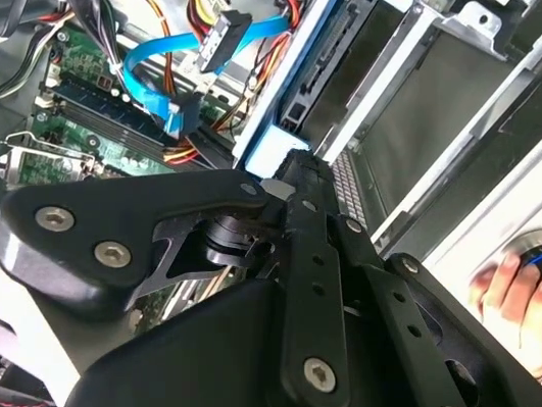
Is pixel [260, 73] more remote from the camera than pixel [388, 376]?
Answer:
yes
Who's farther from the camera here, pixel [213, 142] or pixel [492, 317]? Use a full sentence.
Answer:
In this photo, of pixel [213, 142] and pixel [492, 317], the more distant one is pixel [492, 317].
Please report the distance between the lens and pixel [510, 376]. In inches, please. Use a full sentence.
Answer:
The camera is separated from pixel [510, 376] by 3.4 in.
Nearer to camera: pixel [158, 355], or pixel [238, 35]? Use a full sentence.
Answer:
Between pixel [158, 355] and pixel [238, 35], the one that comes first in depth is pixel [158, 355].
